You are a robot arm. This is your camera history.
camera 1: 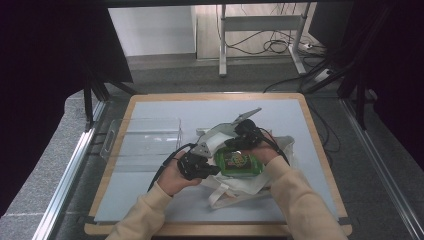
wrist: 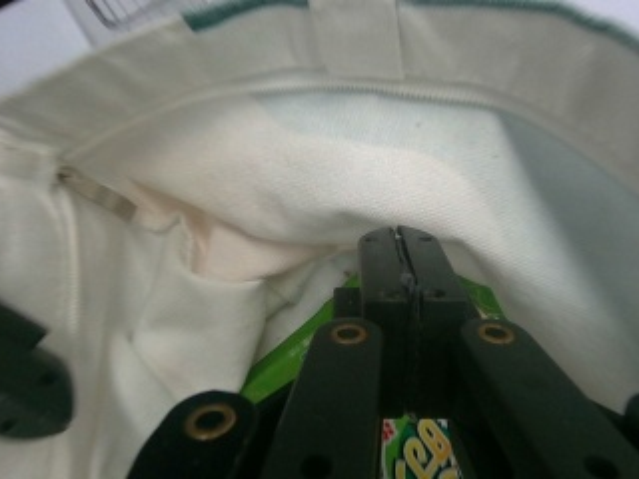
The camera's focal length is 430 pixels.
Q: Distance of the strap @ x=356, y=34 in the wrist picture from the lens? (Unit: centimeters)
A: 11.0
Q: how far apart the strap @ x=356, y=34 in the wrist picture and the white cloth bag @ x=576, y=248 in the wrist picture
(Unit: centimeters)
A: 8.2
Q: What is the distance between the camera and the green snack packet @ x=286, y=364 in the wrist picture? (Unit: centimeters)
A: 17.2
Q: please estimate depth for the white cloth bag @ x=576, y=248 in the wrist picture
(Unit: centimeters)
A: 11.3
